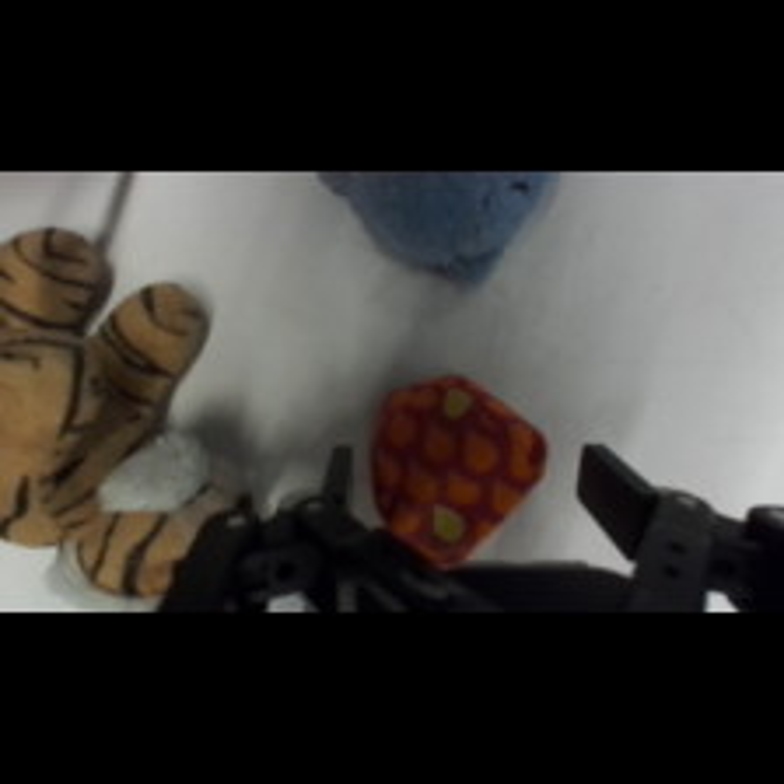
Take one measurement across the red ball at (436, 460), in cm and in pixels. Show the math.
True size ≈ 5.3 cm
Edge pixels: (379, 417), (505, 512)
Size in the image = √((505 − 379)² + (512 − 417)²) = 158 px
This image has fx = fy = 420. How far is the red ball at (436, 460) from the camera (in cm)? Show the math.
Distance from the camera = focal length × true size / size in the image = 420 × 5.3 / 158 = 14.1 cm
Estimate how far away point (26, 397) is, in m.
0.106
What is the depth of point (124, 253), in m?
0.164
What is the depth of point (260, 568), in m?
0.097
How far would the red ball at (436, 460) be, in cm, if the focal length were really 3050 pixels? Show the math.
Distance from the camera = focal length × true size / size in the image = 3050 × 5.3 / 158 = 102.3 cm
